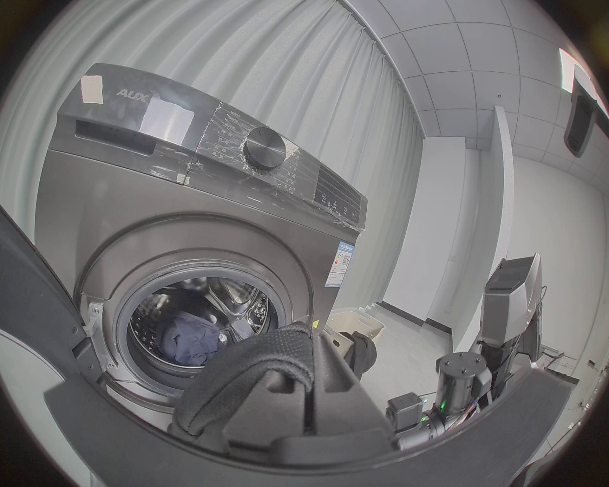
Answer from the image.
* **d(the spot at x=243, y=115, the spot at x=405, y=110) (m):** 2.487
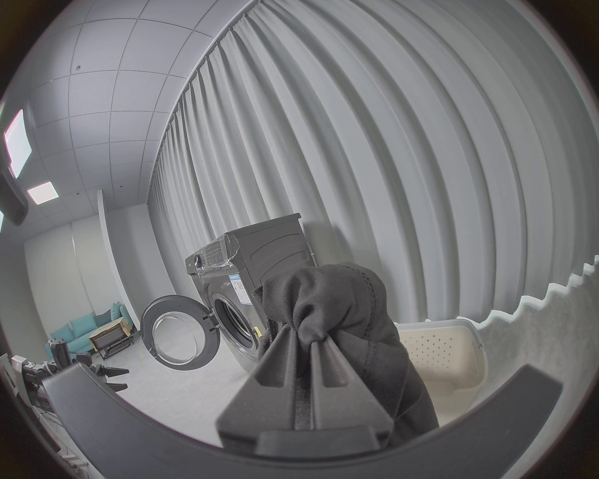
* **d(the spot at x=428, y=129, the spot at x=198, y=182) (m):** 1.918
